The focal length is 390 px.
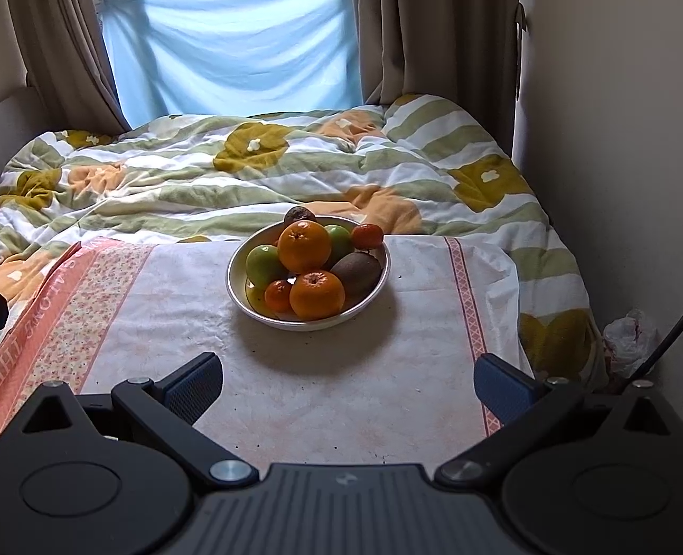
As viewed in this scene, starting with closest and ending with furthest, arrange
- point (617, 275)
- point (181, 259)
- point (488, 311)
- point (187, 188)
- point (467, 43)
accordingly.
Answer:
1. point (488, 311)
2. point (181, 259)
3. point (617, 275)
4. point (187, 188)
5. point (467, 43)

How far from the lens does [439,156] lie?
109.6 centimetres

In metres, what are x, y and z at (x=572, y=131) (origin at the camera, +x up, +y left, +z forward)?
(0.423, -0.679, 0.955)

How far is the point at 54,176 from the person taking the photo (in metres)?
1.065

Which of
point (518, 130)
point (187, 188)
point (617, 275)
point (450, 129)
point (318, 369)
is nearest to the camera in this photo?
point (318, 369)

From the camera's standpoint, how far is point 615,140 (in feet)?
2.465

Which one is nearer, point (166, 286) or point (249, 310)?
point (249, 310)

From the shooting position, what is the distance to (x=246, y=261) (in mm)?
502

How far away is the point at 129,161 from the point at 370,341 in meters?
1.176

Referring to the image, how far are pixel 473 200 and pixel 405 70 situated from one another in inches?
23.56

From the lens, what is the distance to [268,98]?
155.4cm

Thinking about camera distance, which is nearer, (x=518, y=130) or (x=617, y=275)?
(x=617, y=275)

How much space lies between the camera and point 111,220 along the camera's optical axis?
99.0 cm

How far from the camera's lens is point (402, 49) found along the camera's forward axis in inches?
45.42

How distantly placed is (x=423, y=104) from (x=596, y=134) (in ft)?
1.832

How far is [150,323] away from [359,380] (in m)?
0.272

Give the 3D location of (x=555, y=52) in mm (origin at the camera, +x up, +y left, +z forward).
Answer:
(692, -668, 944)

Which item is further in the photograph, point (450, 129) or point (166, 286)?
point (450, 129)

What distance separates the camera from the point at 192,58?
1433 millimetres

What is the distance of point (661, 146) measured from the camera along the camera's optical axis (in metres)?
0.583

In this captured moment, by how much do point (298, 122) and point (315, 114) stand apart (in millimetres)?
101

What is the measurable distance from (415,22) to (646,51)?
770 millimetres

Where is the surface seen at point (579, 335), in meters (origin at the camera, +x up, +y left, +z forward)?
(-0.108, -0.425, 0.608)
